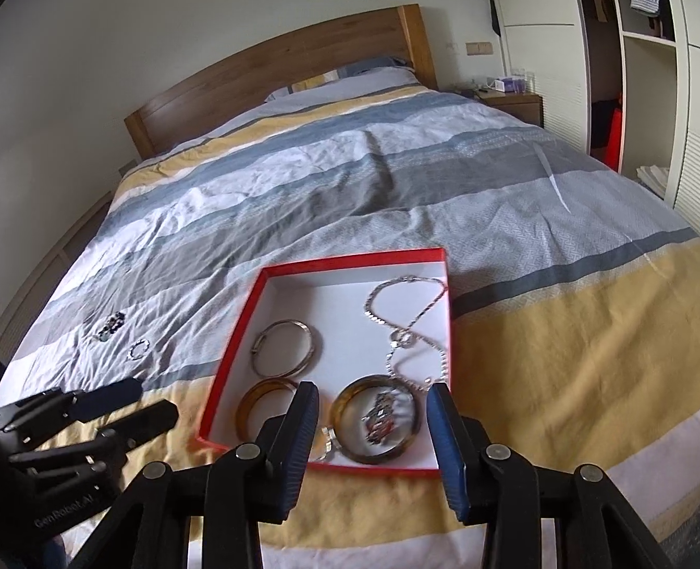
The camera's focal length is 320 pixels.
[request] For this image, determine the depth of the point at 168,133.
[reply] Approximately 161.7 centimetres
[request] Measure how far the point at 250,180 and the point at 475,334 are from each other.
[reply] Approximately 72.6 centimetres
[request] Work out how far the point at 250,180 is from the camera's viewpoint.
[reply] Approximately 79.4 centimetres
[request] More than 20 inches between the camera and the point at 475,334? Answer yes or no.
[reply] No
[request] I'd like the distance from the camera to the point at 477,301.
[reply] Approximately 28.2 centimetres
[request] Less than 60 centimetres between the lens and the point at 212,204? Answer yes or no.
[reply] No
